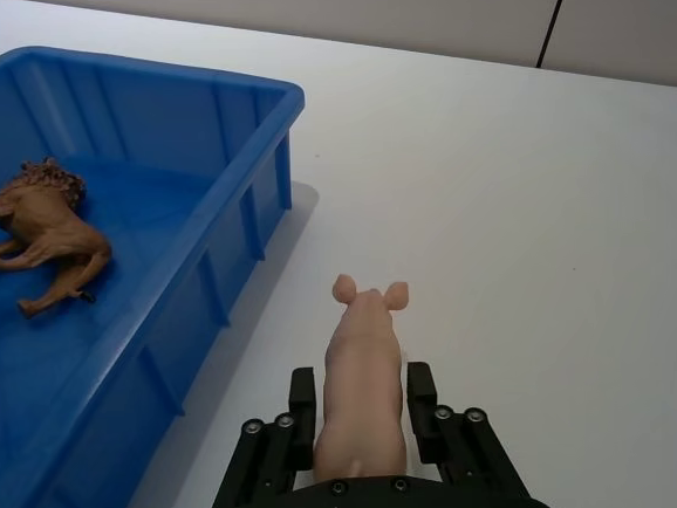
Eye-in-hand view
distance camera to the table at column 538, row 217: 0.31 m.
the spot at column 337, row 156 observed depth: 0.35 m.
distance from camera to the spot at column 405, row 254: 0.28 m.
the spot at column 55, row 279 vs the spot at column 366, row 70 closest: The spot at column 55, row 279.
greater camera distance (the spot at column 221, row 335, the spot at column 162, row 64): The spot at column 162, row 64.
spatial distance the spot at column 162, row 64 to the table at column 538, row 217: 0.25 m.
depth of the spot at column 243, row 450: 0.14 m.
